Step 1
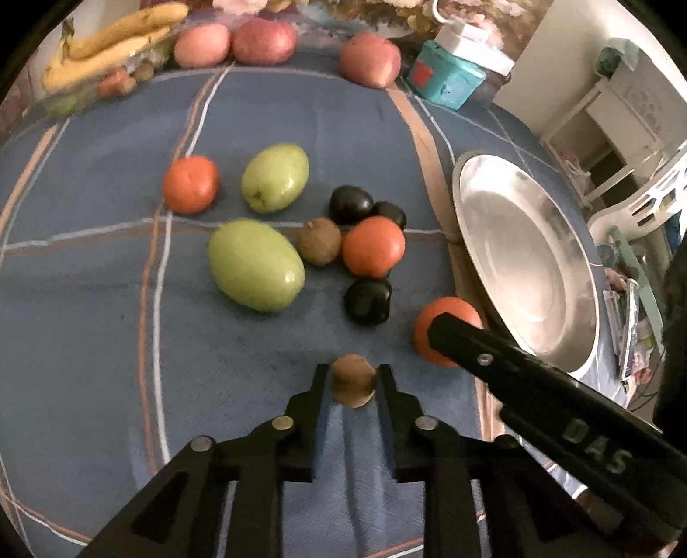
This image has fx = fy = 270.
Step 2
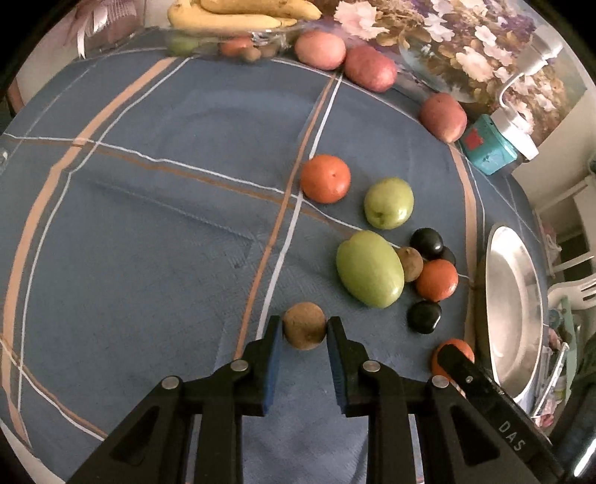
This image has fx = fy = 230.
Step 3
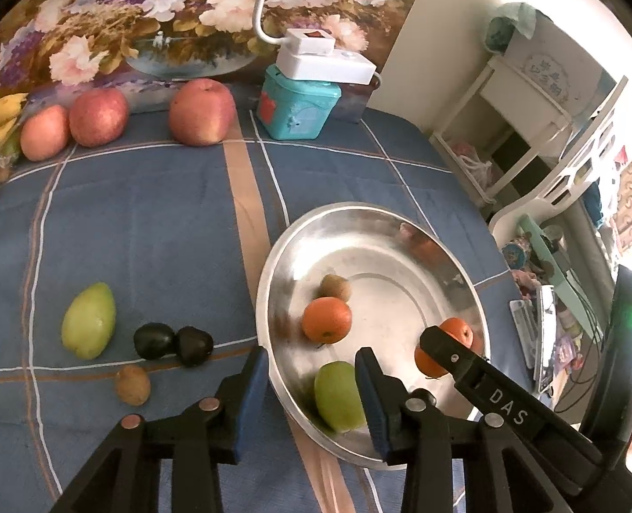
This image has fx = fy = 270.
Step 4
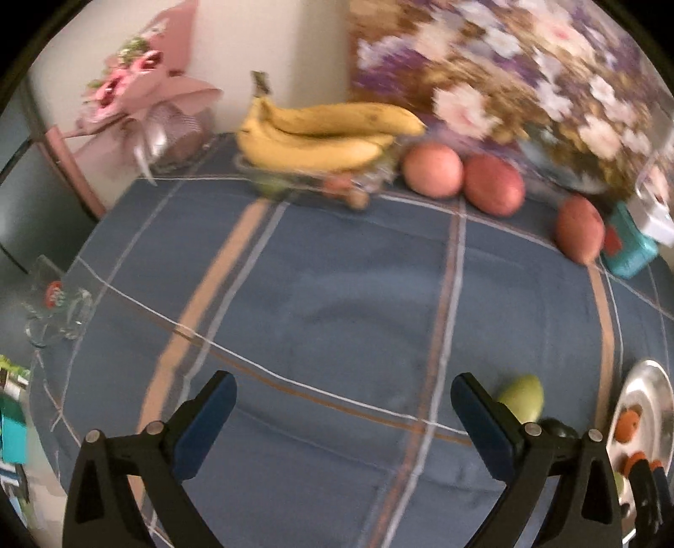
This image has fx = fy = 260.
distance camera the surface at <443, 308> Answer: about 21.2 cm
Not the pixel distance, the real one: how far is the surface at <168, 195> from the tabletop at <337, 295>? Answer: about 35.4 cm
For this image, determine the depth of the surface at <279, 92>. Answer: about 33.4 cm
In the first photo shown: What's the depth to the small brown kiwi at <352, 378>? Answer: about 11.8 cm
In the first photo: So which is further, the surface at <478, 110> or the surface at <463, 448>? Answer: the surface at <478, 110>
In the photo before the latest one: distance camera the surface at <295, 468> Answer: about 14.5 cm
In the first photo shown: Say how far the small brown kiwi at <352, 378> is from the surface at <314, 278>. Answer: about 6.2 cm
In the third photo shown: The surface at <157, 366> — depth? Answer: about 14.8 cm
